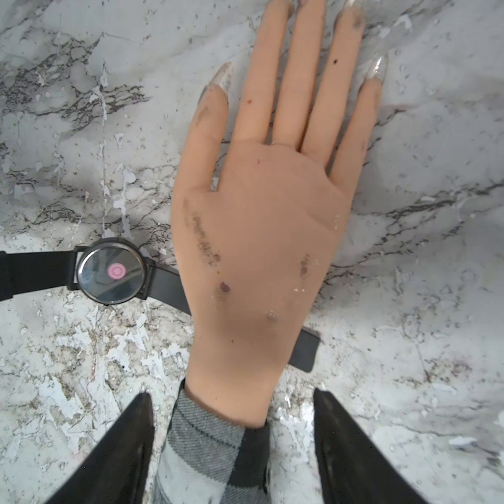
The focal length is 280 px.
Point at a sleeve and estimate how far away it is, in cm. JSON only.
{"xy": [213, 459], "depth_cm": 12.5}
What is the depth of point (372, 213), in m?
0.15
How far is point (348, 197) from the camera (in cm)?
13.7
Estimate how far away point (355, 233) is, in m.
0.15
